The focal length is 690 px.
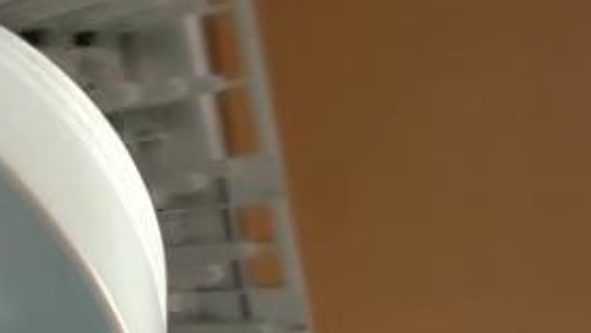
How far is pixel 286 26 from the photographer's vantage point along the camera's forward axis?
61.6 cm

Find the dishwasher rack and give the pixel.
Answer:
(180, 1)

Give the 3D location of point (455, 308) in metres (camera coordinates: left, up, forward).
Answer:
(-0.119, -0.109, 0.574)

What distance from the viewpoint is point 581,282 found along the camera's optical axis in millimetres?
550

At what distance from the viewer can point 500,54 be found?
22.40 inches

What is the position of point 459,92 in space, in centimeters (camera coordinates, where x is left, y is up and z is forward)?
(-12.3, 5.8, 57.6)

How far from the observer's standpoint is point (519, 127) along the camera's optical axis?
0.564 metres

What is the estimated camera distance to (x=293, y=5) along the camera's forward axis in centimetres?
61.5

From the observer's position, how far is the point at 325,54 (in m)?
0.606

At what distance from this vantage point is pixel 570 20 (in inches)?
21.88

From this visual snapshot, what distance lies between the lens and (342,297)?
1.956 ft

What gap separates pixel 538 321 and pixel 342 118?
0.211 m
